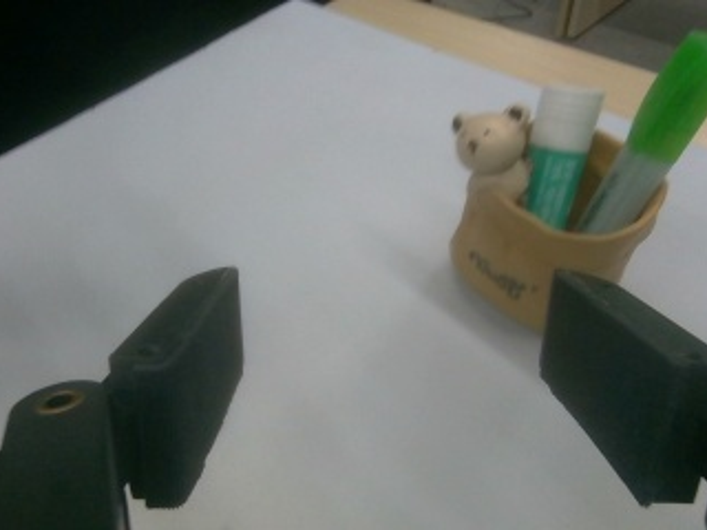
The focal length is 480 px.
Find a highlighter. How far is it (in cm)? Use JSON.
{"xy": [701, 69], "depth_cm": 16.2}
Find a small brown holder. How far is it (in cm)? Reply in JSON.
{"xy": [509, 250], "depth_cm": 21.2}
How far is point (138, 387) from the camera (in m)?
0.064
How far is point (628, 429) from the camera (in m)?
0.075
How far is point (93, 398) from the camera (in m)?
0.064
